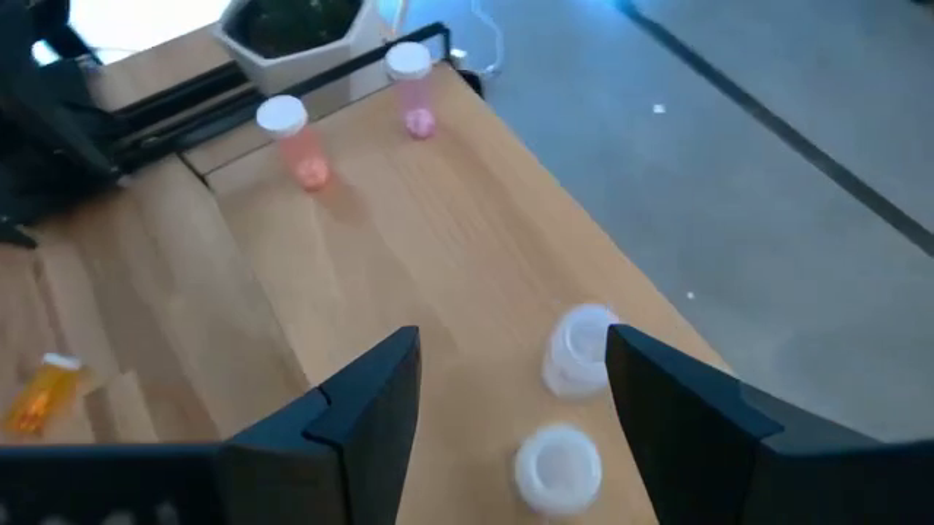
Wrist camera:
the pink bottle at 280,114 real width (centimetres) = 2.3
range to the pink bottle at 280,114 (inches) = 10.5
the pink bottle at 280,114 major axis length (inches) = 2.4
